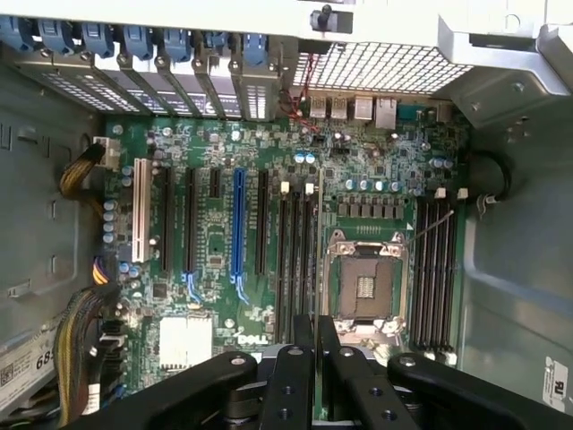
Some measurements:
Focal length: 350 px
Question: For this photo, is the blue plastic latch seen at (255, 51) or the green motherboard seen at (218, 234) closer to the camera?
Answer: blue plastic latch

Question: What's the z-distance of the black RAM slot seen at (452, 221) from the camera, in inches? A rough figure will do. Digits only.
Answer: 13

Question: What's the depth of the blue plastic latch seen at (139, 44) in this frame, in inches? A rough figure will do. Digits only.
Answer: 7

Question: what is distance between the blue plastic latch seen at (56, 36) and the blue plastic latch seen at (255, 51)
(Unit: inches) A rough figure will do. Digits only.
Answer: 4

